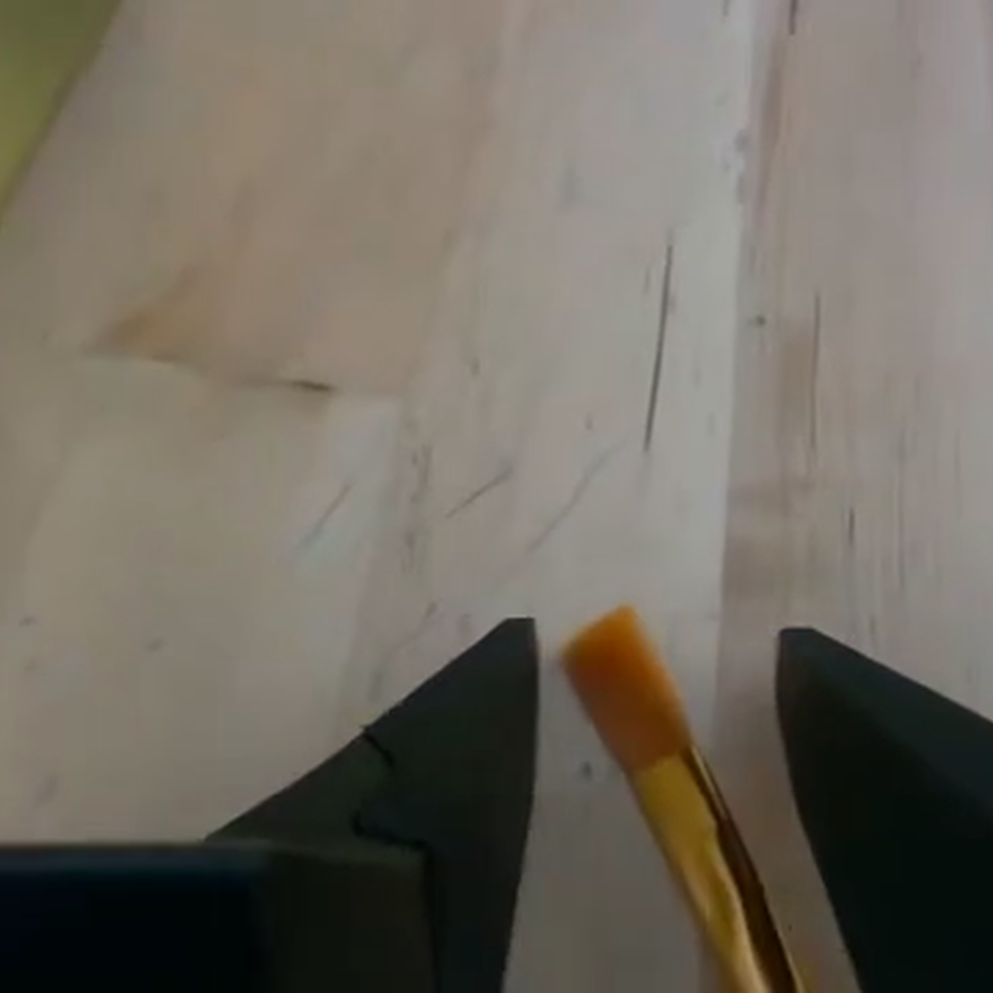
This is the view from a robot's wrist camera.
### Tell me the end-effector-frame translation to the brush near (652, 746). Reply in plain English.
The move is 0.1 cm to the left, 0.9 cm down and 0.5 cm back.

